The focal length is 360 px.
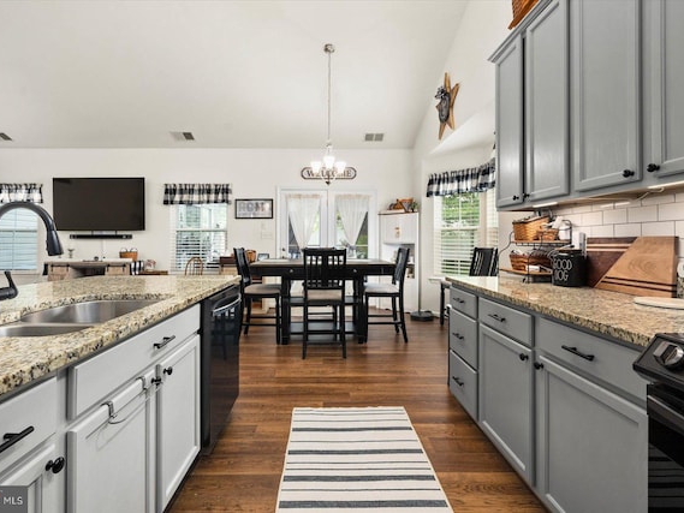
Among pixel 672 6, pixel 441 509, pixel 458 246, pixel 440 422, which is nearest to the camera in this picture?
pixel 672 6

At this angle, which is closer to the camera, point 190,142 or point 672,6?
point 672,6

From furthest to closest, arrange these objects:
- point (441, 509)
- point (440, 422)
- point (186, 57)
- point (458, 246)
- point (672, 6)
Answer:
1. point (458, 246)
2. point (186, 57)
3. point (440, 422)
4. point (441, 509)
5. point (672, 6)

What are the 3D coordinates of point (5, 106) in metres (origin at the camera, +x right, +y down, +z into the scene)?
(-4.73, -2.11, 4.84)

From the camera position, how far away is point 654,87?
128cm

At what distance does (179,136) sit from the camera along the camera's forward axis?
18.3 feet

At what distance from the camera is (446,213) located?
529 cm

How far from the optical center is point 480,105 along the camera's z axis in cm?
357

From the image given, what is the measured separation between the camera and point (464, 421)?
7.26 feet

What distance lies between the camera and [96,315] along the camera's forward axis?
1566 millimetres

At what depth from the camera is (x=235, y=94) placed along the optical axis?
4850mm

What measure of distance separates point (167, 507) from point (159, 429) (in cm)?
44

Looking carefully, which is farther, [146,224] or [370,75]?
[146,224]

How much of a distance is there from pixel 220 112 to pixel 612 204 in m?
4.86

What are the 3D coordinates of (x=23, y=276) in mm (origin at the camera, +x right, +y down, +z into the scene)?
(-5251, 334, 5690)

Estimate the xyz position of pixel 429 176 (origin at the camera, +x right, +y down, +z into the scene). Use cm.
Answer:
(130, -120, 536)

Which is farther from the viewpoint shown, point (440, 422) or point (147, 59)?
point (147, 59)

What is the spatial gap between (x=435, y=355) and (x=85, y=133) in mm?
6023

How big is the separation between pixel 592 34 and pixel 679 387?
1.49 m

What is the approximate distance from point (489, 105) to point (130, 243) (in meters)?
5.58

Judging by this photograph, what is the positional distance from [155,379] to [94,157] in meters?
6.12

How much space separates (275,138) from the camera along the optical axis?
567 centimetres

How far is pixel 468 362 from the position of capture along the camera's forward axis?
2.15 m
